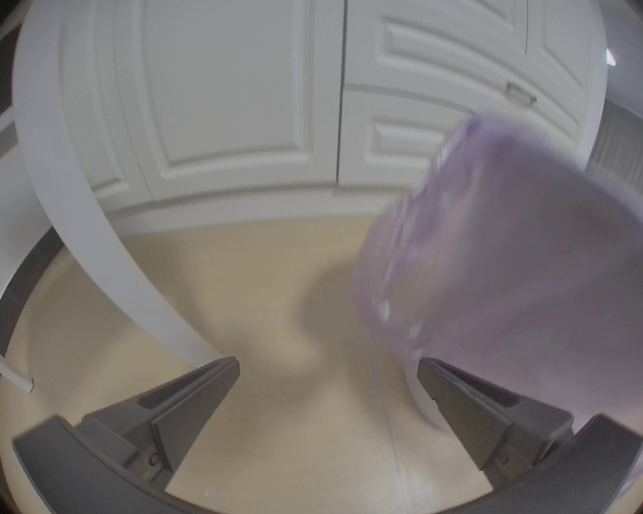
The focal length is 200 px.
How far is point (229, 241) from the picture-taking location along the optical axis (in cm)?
38.6

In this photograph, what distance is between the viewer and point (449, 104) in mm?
276

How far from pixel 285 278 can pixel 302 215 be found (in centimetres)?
18.4

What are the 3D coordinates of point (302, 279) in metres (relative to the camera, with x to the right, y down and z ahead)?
(-0.030, 0.036, 0.311)

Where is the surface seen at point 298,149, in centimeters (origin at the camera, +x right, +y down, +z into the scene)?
(-4.2, -19.6, 33.4)

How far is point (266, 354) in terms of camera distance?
0.727 ft

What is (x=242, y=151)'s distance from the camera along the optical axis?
0.323m

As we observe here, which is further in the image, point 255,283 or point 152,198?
point 152,198

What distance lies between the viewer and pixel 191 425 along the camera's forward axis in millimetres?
50

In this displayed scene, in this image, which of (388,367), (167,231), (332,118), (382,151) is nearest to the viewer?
(388,367)

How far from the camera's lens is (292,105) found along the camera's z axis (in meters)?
0.279

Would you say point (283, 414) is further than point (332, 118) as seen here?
No

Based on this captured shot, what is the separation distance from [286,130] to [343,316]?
12.47 inches

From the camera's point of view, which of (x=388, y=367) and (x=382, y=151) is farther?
(x=382, y=151)

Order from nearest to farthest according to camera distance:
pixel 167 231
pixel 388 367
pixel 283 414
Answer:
1. pixel 283 414
2. pixel 388 367
3. pixel 167 231

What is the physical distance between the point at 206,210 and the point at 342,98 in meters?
0.353

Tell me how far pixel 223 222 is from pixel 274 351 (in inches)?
13.17

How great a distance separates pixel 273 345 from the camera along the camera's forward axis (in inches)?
9.10

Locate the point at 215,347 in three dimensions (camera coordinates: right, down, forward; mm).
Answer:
(-139, 117, 225)

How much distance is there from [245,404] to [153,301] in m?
0.152

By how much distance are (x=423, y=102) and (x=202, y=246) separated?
509 millimetres

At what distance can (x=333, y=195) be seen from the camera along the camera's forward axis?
0.412 m

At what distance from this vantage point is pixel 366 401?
0.591 ft
